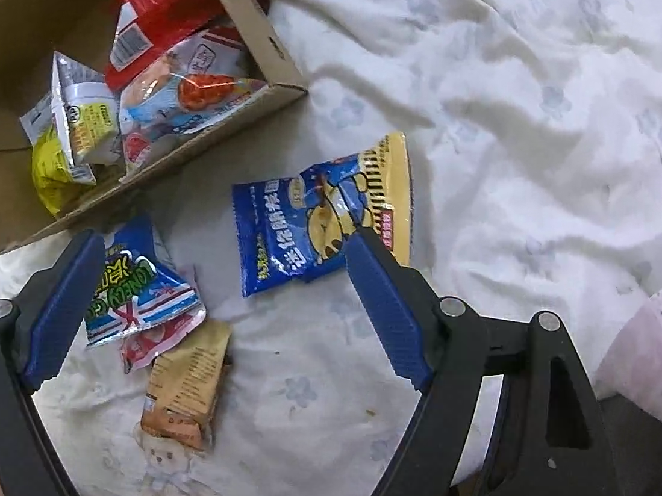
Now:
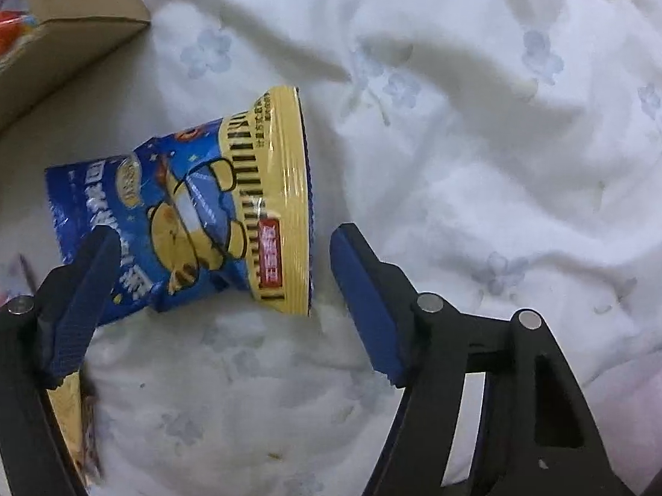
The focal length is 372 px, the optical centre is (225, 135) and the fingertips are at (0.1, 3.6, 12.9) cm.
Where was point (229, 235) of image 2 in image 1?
[363, 217]
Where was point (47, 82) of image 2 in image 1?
[242, 124]
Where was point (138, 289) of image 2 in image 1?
[295, 263]
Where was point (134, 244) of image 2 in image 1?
[296, 233]
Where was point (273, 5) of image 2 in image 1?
[389, 82]
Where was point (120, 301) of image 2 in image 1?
[267, 276]
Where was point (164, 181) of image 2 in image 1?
[321, 190]
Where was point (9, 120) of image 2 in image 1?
[202, 150]
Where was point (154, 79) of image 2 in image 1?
[313, 129]
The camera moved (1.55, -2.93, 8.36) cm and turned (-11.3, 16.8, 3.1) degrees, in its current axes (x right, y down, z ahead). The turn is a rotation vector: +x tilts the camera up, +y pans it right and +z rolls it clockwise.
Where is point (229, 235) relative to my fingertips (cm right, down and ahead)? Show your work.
In image 1: (363, 217)
Lens distortion: small
With the camera's turn undone = (363, 217) rotated by (11.3, -16.8, -3.1) degrees = (248, 135)
Shift in y = 135 - 235 = -100 px
Pixels from centre = 135 - 135 = 0 px
Depth = (focal length * move down - pixels from centre * move ahead) / shift = (372 * (-2.93) - 0 * 8.36) / (-100) = (-1089.96 - 0) / (-100) = -1089.96 / (-100) = 10.9 cm
Right of the camera = (x - centre x) * depth / focal length = (229 - 225) * 10.9 / 372 = 0.1 cm
Down from the camera = (y - centre y) * depth / focal length = (235 - 135) * 10.9 / 372 = 2.9 cm
Offset = (right, down, depth) - fingertips = (0.1, 2.9, 10.9) - (0.1, 3.6, 12.9) = (0.0, -0.7, -2.0) cm
Between the fingers? maybe
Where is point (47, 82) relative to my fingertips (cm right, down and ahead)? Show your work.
In image 1: (242, 124)
Lens distortion: too large to triangulate
Depth by eye ~ 14.4 cm
Right of the camera ~ -7.6 cm
Down from the camera ~ -2.3 cm
Offset = (right, down, depth) - fingertips = (-7.6, -2.3, 14.4) - (0.1, 3.6, 12.9) = (-7.7, -5.9, 1.5) cm
Between the fingers? no
